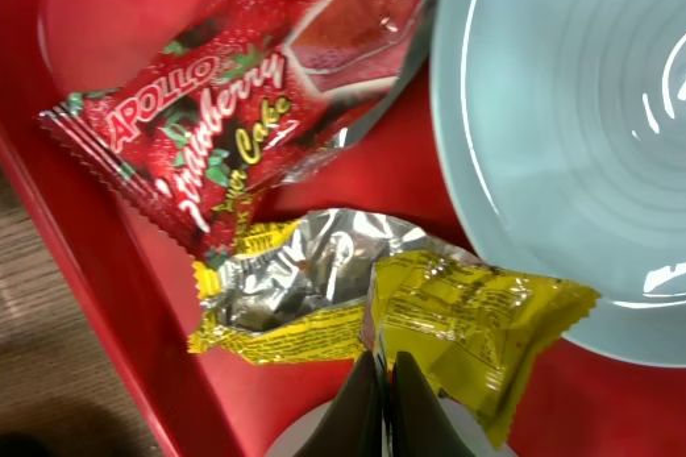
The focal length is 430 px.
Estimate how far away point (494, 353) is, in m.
0.11
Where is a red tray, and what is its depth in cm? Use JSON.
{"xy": [605, 406], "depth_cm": 16.8}
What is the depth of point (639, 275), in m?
0.15
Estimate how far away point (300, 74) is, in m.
0.09
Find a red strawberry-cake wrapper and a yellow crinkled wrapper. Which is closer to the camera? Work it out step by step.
Red strawberry-cake wrapper: pixel (282, 62), depth ≈ 8.9 cm
Yellow crinkled wrapper: pixel (473, 318), depth ≈ 11.5 cm
Comparison: 8.9 < 11.5
Answer: red strawberry-cake wrapper
